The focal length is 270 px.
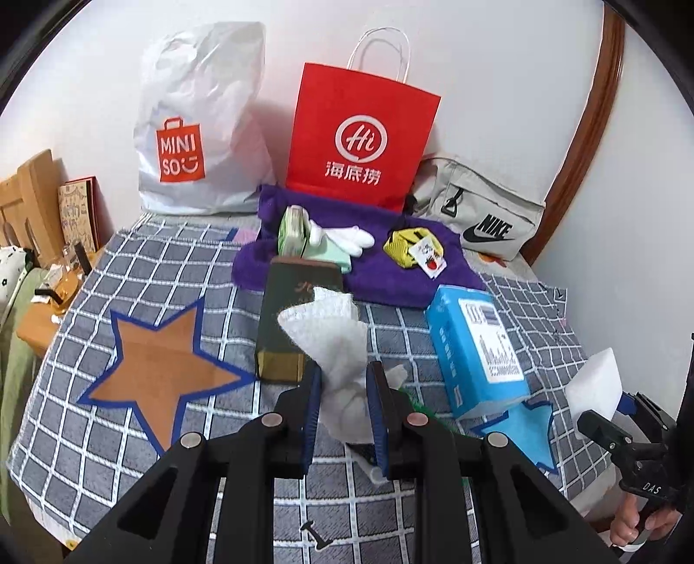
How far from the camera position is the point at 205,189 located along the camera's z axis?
1.139ft

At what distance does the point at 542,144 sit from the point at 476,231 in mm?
381

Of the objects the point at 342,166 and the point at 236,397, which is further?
the point at 342,166

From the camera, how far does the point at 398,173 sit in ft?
1.418

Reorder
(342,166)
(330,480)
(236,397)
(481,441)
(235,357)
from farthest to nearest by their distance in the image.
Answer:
(342,166)
(235,357)
(236,397)
(330,480)
(481,441)

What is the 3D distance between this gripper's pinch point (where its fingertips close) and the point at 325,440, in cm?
12.9

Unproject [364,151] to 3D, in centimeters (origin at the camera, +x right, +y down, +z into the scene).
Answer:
(3.7, -25.3, 39.9)

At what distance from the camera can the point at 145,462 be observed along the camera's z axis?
6.06 inches

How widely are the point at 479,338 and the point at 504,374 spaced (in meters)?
0.052

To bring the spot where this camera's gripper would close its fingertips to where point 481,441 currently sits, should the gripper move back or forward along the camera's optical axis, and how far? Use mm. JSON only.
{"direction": "back", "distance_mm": 62}

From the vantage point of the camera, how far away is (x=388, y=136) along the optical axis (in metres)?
0.379

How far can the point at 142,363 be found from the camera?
215 millimetres

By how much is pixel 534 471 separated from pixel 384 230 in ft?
1.515

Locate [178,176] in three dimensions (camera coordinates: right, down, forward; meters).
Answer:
(-0.249, -0.189, 0.316)

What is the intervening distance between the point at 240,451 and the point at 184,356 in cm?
22.4

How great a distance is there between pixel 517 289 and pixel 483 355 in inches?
12.97

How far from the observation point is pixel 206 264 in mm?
329

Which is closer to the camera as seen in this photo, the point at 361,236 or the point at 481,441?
the point at 481,441

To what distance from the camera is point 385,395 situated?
9.1 centimetres

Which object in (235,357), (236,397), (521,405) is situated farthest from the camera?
(521,405)

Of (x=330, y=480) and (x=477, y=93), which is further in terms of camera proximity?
(x=477, y=93)

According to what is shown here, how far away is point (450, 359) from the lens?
0.285 meters

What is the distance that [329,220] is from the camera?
0.456 metres

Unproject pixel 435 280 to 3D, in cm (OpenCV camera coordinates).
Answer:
(14.7, -3.4, 40.5)

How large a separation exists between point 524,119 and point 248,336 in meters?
0.752

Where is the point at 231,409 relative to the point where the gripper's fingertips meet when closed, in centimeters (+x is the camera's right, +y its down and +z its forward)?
(-10.2, 6.5, 8.7)

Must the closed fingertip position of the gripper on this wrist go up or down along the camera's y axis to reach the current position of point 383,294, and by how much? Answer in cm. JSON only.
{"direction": "up", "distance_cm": 4.3}
